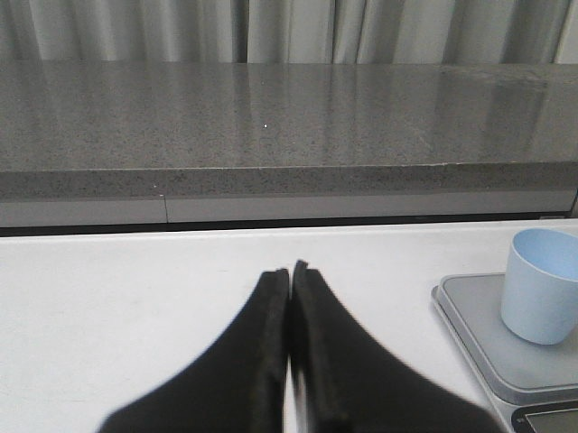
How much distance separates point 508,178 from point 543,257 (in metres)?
0.228

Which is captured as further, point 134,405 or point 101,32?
point 101,32

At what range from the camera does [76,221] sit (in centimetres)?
59.2

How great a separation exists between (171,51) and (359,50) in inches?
18.47

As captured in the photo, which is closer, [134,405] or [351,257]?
[134,405]

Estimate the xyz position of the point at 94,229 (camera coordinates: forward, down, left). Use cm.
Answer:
(60.0, 4.5, 26.3)

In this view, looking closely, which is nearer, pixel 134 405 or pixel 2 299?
pixel 134 405

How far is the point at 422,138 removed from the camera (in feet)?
2.194

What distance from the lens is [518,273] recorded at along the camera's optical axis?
37.7cm

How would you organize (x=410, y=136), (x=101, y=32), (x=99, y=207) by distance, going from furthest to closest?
(x=101, y=32)
(x=410, y=136)
(x=99, y=207)

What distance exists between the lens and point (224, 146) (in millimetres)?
625

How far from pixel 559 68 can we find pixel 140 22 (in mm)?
1052

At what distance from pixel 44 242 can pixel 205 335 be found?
0.276 meters

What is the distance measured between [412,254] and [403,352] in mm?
167

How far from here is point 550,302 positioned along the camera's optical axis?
0.365 m

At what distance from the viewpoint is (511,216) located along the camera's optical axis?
0.661m

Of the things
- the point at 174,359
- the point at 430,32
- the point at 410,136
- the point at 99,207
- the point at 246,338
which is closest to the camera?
the point at 246,338

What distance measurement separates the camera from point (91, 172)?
55.2cm

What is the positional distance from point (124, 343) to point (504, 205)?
53.5 cm

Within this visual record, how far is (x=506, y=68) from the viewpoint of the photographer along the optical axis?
3.675 ft

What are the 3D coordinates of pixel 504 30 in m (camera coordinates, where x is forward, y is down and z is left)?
(1.134, -0.423, -0.544)

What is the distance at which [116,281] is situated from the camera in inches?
20.15

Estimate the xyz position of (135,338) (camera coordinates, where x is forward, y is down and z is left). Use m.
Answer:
(0.439, 0.140, 0.152)
